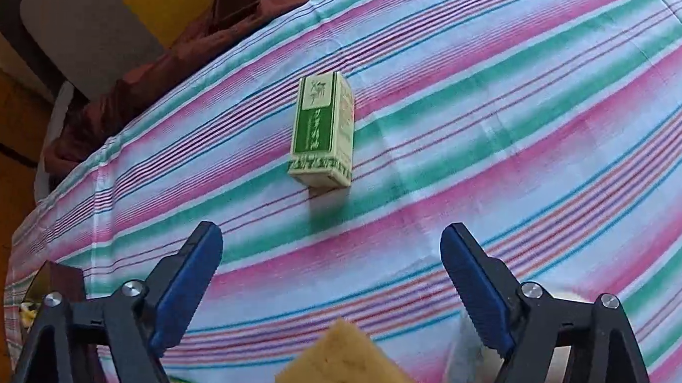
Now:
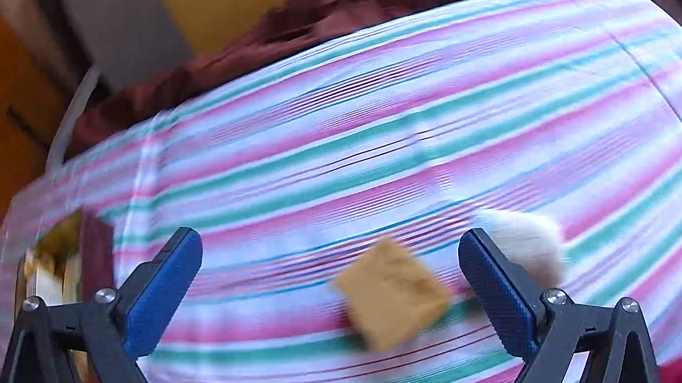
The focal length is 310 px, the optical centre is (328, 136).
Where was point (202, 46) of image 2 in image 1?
[168, 37]
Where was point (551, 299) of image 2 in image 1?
on the gripper
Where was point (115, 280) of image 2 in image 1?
hidden
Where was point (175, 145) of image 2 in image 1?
[123, 176]
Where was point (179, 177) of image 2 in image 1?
[128, 217]
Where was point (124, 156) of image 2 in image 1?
[84, 189]
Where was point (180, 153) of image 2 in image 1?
[128, 186]
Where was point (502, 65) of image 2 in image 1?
[508, 28]
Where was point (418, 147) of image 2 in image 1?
[395, 169]
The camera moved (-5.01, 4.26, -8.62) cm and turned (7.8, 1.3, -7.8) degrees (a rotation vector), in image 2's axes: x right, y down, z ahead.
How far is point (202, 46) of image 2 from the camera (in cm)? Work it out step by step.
Match in image 1: (168, 37)
Lens distortion: too large to triangulate
Estimated depth ≈ 88.7 cm
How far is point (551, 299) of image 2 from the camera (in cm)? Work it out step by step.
Match in image 1: it moves with the camera, so can't triangulate
Estimated depth ≈ 5.9 cm
